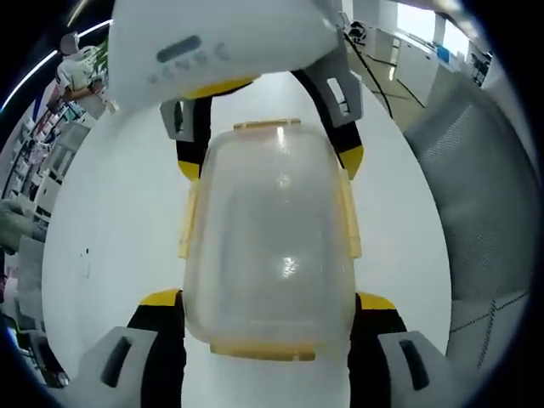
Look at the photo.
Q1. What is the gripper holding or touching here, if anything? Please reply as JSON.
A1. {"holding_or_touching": "translucent plastic container with yellowish clips"}

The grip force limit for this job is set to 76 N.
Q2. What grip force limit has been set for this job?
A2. The grip force limit is 76 N.

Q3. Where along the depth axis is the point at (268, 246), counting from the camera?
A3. 10.8 centimeters

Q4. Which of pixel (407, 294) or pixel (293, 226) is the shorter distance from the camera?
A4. pixel (293, 226)

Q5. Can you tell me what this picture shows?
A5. It is a fisheye view of a translucent plastic container with yellowish clips, surrounded by grey and black gripper fingers over a white table.

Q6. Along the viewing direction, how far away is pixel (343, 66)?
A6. 7.2 centimeters

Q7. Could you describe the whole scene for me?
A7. A wide-angle camera looks down on a white table with rounded edges, where a translucent container with yellowish clips sits among grey, black and yellow gripper parts. A grey mesh chair is on the right, and a busy, brightly lit room with a person in it is visible on the left.

